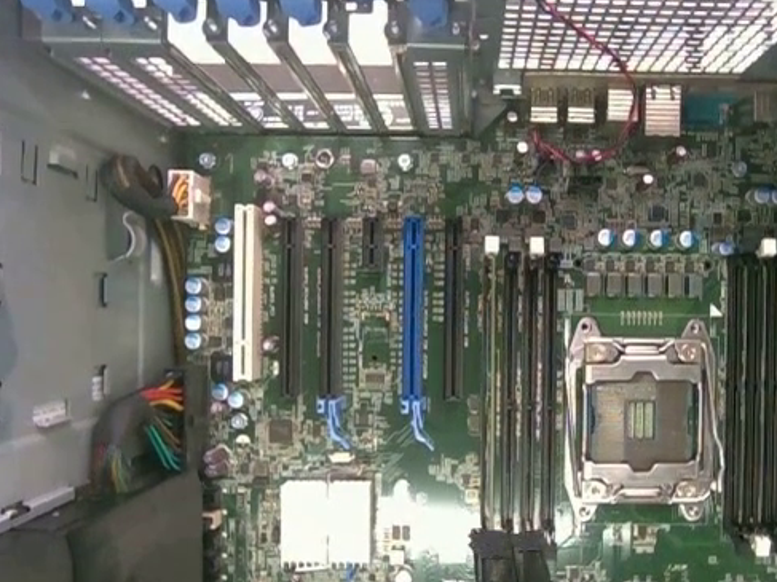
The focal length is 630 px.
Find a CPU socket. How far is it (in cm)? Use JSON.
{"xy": [642, 426], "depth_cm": 32.1}
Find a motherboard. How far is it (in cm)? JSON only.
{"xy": [453, 335], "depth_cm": 32.1}
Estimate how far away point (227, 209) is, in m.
0.32
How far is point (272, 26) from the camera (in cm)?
21.1
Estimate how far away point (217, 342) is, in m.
0.32
